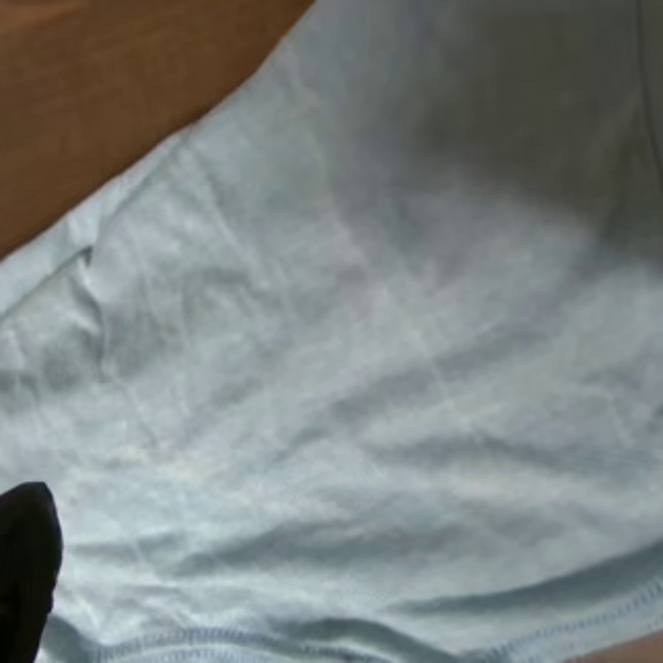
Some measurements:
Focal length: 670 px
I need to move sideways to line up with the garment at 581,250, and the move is 5.5 centimeters right.
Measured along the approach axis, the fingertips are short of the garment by 10.3 centimeters.
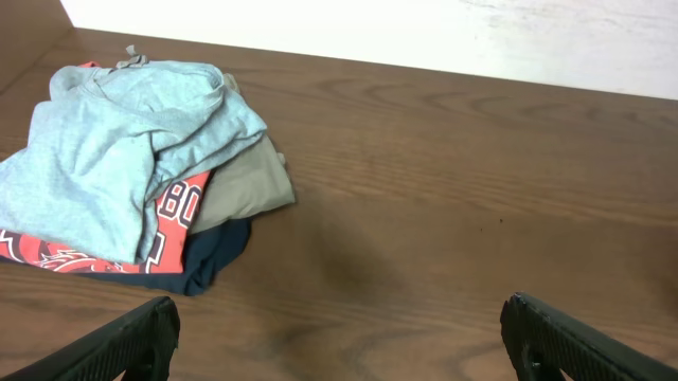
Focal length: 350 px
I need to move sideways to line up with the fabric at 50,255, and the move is 28.1 centimeters left.
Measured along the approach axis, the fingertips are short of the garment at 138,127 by 24.2 centimeters.
